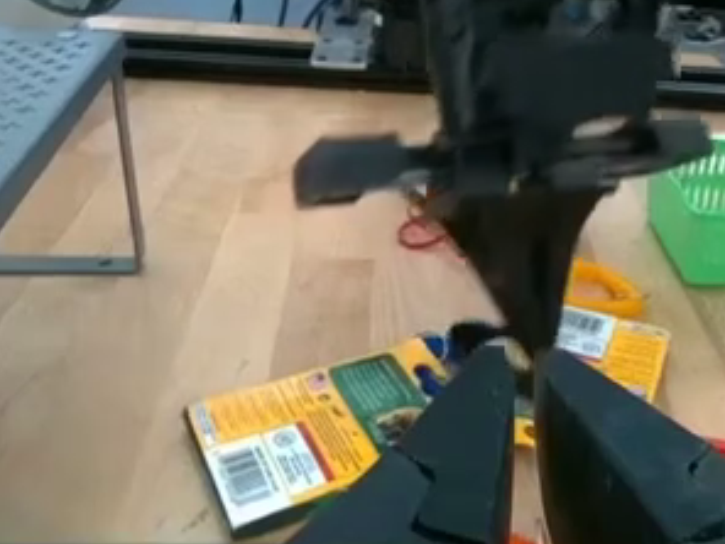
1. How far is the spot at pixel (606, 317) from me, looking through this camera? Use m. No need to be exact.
0.42m.
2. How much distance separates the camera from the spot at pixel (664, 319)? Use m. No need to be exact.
0.44m.
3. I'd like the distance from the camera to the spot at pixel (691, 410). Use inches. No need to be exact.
15in.
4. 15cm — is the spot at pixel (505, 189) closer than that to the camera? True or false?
False.
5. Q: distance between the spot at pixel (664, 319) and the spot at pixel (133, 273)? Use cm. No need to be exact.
30cm.
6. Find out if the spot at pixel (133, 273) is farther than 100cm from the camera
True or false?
False.
